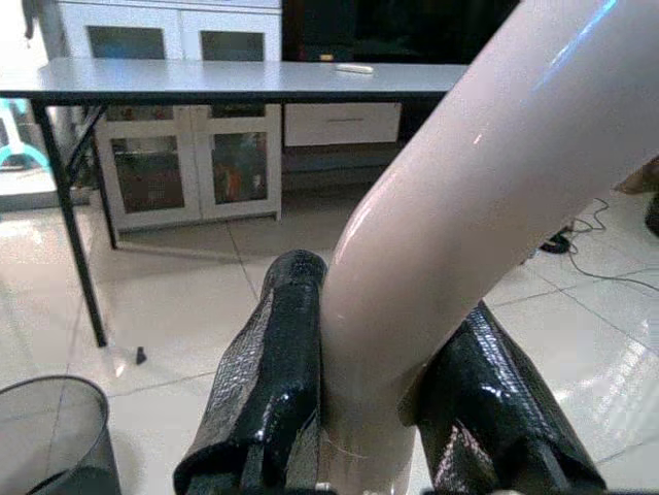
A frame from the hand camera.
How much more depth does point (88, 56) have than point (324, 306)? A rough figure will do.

118 cm

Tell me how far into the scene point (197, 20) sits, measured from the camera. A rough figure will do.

128 cm

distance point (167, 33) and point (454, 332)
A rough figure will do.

147 cm

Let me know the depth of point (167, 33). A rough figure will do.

127 cm

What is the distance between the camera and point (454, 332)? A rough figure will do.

6 cm

